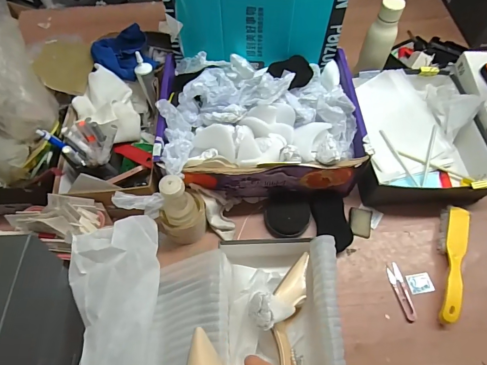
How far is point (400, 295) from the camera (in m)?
0.644
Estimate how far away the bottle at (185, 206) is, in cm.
63.2
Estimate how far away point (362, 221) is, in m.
0.710
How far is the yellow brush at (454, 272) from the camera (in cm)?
65.4
